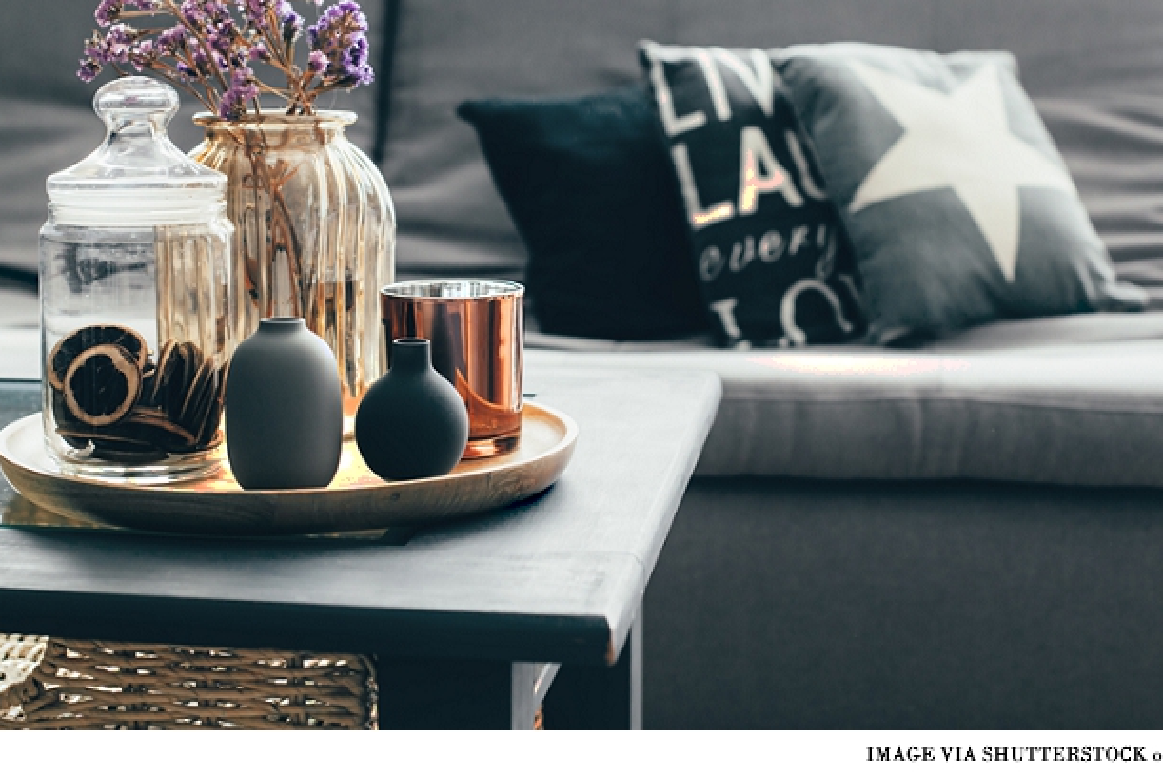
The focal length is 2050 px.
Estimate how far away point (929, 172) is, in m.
2.19
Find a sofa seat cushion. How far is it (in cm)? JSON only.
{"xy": [1007, 409], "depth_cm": 191.9}
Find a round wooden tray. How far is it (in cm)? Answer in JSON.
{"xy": [292, 506], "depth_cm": 123.4}
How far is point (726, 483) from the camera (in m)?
1.97
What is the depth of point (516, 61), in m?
2.54
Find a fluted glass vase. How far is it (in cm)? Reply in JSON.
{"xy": [307, 232], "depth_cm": 137.0}
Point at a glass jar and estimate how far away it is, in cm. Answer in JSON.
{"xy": [136, 299], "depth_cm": 130.0}
